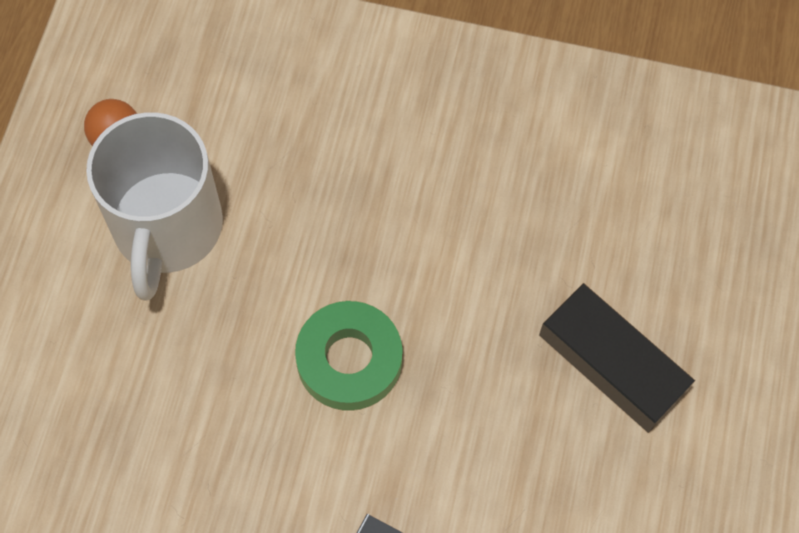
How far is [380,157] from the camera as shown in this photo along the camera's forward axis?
3.239 feet

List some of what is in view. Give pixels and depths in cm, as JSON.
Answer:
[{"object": "mug", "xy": [155, 183], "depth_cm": 97.3}]

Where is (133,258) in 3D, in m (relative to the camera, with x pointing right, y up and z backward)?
(-0.171, 0.005, -0.874)

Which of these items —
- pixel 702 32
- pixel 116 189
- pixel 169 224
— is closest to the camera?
pixel 169 224

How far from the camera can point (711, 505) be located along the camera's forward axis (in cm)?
89.4

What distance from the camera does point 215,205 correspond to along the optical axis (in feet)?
3.04

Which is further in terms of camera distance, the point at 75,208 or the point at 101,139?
the point at 75,208

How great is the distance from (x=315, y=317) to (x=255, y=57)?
22.1 cm

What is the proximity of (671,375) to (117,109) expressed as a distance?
16.66 inches

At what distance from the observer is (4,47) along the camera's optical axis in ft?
6.67

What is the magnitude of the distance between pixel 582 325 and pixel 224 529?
0.27m

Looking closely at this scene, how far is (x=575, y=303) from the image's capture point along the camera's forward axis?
91.8 centimetres

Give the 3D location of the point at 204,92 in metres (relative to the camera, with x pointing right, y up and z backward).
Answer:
(-0.144, 0.128, -1.006)

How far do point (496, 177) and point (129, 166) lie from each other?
260 millimetres

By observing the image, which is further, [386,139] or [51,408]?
[386,139]

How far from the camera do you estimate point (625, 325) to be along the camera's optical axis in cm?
91.3

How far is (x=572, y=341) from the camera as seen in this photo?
35.75 inches

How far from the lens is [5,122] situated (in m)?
1.99
